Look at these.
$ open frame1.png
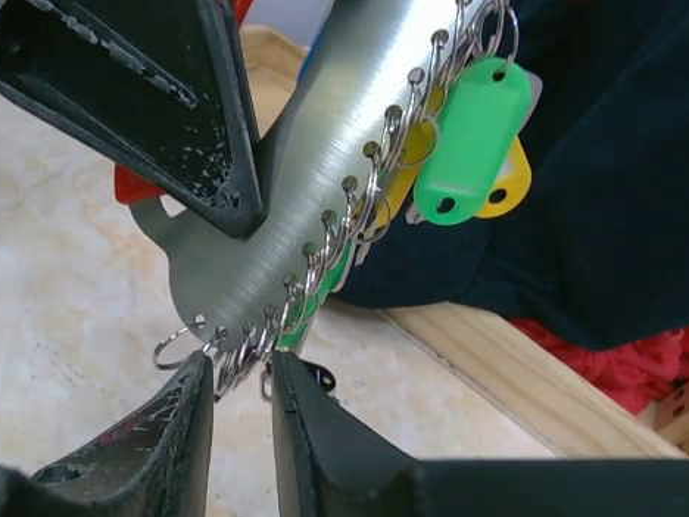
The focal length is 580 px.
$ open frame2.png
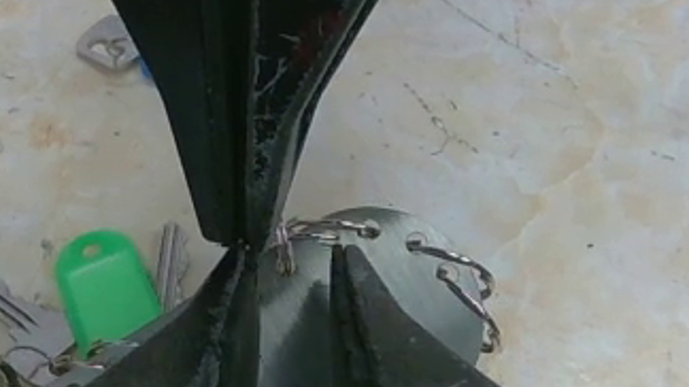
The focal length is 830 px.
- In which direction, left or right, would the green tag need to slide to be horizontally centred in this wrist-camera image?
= right
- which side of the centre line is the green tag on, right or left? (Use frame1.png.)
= right
